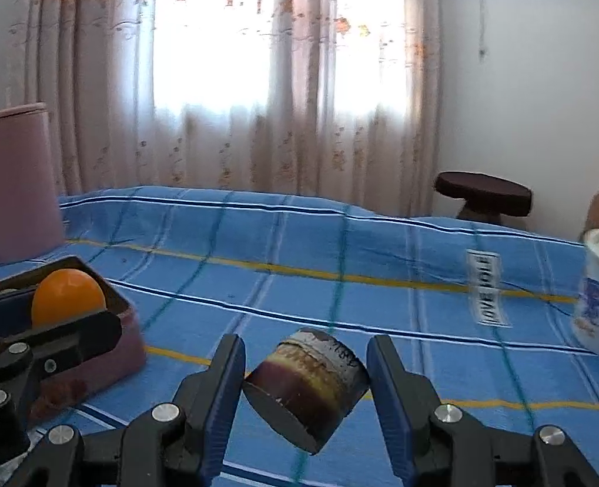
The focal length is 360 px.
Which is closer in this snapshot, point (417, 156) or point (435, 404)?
point (435, 404)

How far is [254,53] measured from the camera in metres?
1.276

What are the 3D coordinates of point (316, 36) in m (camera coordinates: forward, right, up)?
(1.404, 0.073, 0.913)

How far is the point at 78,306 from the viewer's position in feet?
0.416

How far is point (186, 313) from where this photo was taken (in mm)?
313

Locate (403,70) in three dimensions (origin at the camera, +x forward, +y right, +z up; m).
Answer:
(1.938, 0.624, 1.047)

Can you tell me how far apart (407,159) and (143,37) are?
1.689 m

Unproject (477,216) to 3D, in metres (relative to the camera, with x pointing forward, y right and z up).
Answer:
(1.861, 1.000, 0.154)

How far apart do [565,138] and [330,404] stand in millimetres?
2447

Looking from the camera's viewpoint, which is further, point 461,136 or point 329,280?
point 461,136

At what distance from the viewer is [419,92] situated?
2.055 m

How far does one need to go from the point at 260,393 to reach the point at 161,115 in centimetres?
118.5

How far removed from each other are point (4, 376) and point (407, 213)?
237.3 centimetres

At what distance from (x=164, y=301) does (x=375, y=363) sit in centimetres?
27.2

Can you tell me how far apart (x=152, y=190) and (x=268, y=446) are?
1.351 ft

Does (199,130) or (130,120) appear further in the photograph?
(199,130)

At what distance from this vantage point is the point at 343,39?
5.088ft

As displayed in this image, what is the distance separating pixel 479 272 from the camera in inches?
13.45

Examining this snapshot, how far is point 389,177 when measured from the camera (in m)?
2.080

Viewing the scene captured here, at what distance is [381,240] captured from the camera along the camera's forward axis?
0.379 meters

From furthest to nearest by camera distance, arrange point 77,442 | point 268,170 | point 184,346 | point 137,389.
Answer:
point 268,170, point 184,346, point 137,389, point 77,442

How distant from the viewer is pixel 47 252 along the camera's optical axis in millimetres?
428

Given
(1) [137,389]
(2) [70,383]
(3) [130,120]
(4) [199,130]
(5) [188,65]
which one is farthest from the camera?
(4) [199,130]
